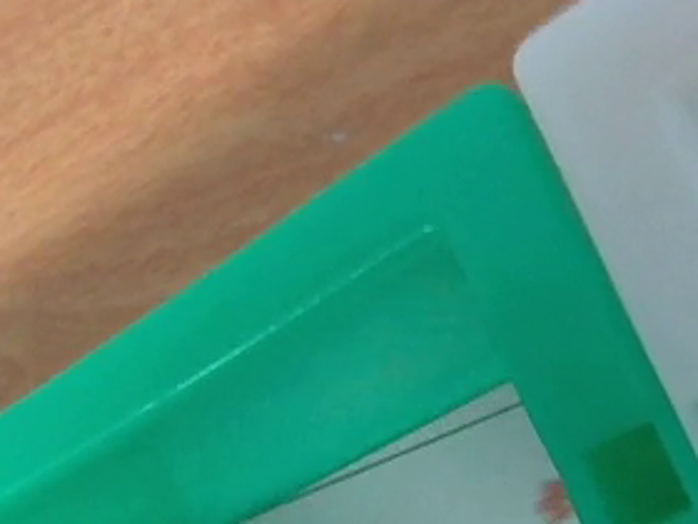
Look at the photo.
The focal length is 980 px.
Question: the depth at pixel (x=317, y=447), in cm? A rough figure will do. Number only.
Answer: 14

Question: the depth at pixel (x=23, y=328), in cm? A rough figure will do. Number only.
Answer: 23

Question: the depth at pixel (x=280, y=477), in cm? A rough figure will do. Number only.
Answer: 15

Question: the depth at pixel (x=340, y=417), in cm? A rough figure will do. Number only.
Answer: 13

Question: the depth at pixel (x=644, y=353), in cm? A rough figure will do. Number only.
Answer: 7

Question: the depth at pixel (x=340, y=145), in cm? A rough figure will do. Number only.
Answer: 19

